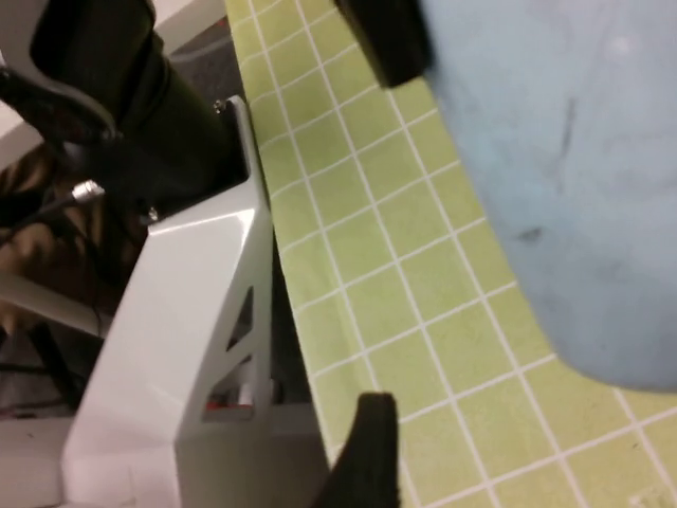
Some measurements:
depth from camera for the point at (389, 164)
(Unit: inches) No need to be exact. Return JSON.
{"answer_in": 19}

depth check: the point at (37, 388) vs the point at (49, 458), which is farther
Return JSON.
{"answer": "point at (37, 388)"}

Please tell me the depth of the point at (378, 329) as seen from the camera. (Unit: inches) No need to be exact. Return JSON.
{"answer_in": 17}

